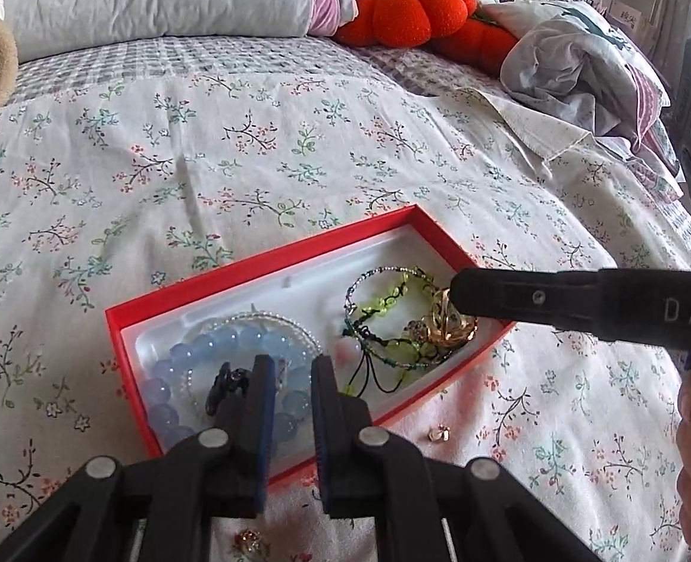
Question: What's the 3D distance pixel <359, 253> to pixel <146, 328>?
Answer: The distance is about 11.4cm.

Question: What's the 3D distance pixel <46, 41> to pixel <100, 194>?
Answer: The distance is about 42.8cm.

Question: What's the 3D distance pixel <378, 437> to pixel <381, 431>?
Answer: The distance is about 0.2cm.

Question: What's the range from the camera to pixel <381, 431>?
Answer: Depth: 8.2cm.

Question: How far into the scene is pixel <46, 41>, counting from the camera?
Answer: 35.2cm from the camera.

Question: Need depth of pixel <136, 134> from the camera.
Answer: Maybe 29.0cm.

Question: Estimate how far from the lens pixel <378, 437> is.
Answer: Looks like 8.0cm.

